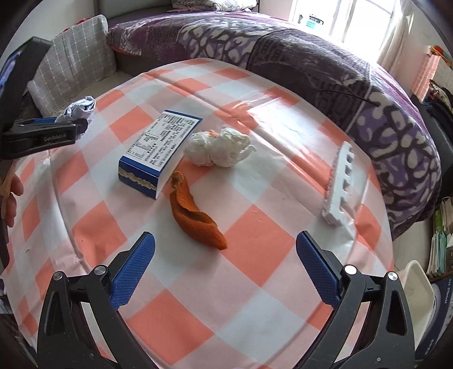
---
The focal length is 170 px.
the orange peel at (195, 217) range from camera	5 inches.
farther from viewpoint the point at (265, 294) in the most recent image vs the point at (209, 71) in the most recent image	The point at (209, 71) in the most recent image.
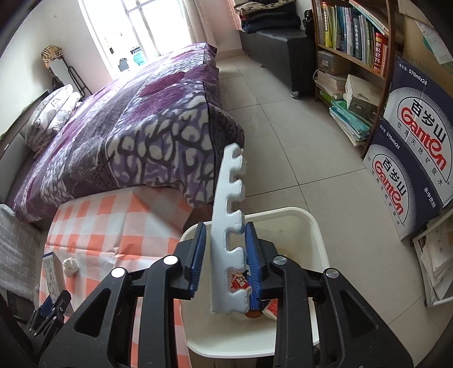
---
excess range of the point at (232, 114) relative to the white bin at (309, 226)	26 inches.
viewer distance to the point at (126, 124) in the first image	8 inches.
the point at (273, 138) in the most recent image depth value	29 inches.
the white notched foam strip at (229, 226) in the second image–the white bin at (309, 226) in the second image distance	8 inches.
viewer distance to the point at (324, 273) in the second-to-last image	3 inches.
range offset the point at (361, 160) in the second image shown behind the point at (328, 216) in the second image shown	3 inches.
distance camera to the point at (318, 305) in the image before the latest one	5 inches.
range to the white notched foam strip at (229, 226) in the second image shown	4 inches.
